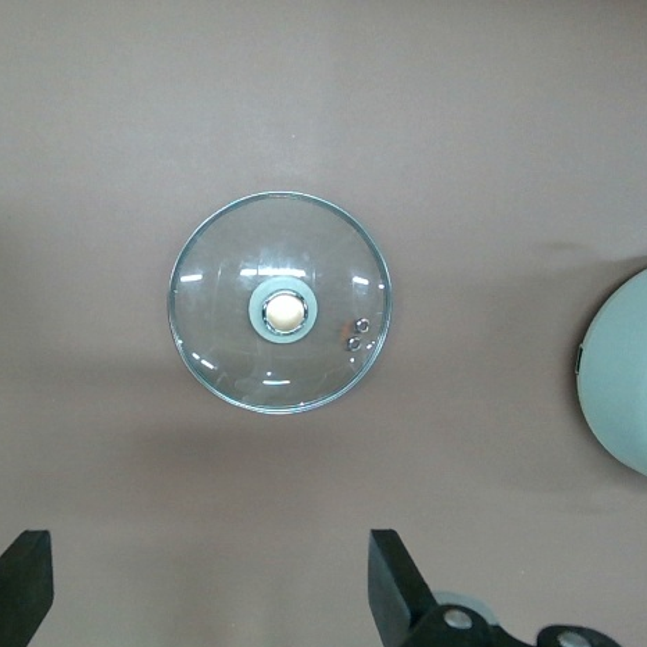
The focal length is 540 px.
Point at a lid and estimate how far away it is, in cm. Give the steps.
Pixel: (279, 299)
Edges: (201, 381), (359, 223)
Size in pixels = √((359 - 201)² + (381 - 223)²) = 223 px
Actual size ≈ 23.9 cm
Depth = focal length × actual size / size in pixels = 540 × 23.9 / 223 = 57.9 cm
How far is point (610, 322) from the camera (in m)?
0.541
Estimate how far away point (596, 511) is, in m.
0.624
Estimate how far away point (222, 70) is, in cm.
53.6
